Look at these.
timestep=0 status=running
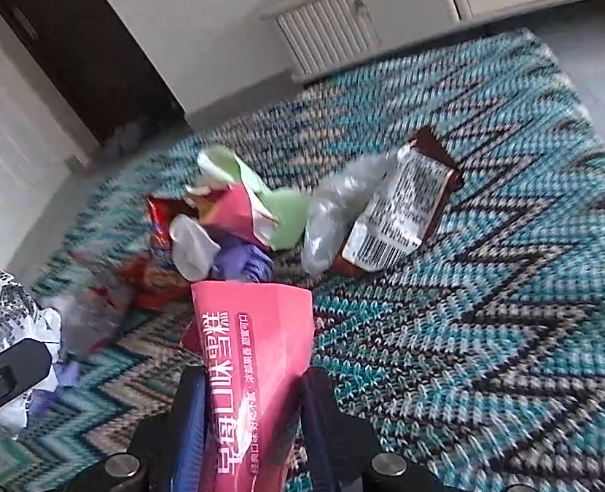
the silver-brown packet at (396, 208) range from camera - 25.6 cm
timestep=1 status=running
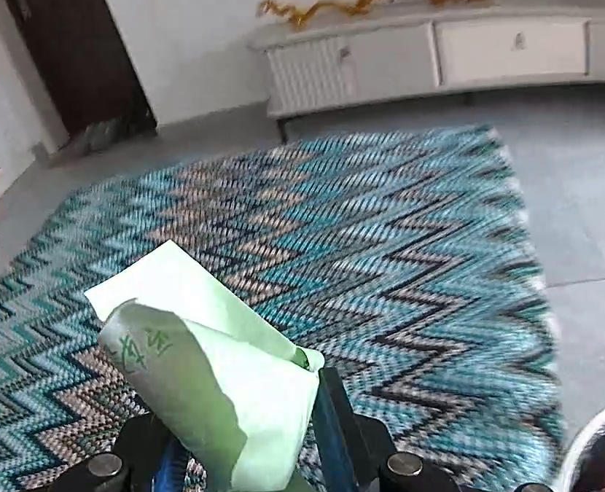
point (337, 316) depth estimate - 32.0 cm
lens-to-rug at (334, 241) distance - 38.5 cm
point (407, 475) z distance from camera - 7.3 cm
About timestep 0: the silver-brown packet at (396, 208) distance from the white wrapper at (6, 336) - 21.4 cm
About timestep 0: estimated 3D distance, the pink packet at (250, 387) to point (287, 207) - 22.1 cm
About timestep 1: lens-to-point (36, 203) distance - 197.1 cm
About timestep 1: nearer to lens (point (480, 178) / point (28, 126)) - point (480, 178)
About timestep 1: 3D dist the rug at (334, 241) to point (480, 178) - 15.8 cm
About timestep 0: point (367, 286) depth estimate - 25.8 cm
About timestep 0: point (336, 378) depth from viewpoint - 22.4 cm
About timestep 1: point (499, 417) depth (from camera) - 22.6 cm
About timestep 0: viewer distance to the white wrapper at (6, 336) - 16.3 cm
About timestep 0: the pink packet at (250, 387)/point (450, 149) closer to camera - the pink packet at (250, 387)
